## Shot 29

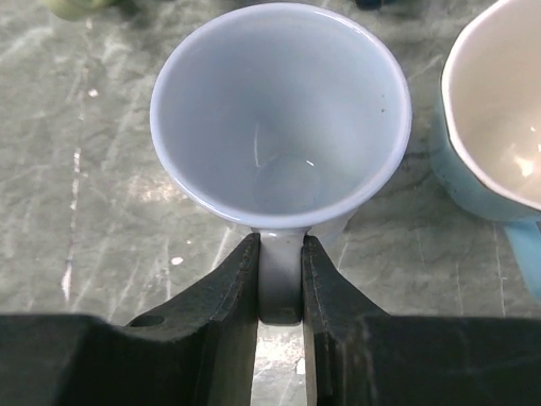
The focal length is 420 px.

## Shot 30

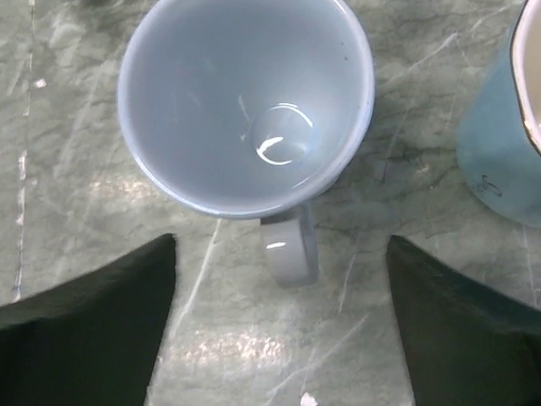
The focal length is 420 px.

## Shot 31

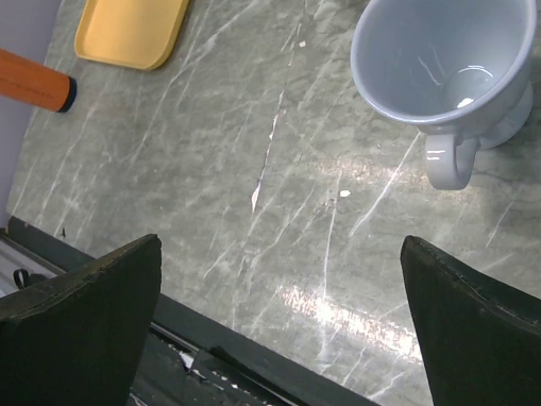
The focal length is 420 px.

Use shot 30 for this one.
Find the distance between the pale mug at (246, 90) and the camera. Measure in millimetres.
roughly 191 mm
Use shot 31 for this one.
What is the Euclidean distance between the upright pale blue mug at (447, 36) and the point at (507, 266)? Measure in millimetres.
roughly 139 mm
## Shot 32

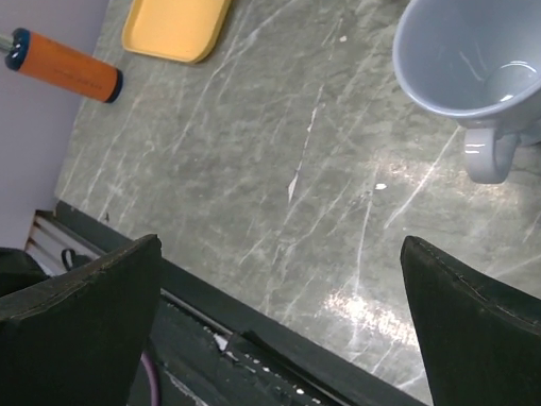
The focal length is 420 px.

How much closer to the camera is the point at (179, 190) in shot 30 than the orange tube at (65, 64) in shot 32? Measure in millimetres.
429 mm
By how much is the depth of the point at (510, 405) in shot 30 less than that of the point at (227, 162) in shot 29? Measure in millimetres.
114 mm
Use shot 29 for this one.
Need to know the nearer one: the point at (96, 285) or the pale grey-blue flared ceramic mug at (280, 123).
the pale grey-blue flared ceramic mug at (280, 123)
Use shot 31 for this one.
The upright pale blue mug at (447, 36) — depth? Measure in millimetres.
roughly 230 mm
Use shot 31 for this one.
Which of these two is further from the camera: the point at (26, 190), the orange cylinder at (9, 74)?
the point at (26, 190)
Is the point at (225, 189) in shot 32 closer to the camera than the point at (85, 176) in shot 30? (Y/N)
N
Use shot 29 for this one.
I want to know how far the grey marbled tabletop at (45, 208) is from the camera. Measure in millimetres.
roughly 318 mm
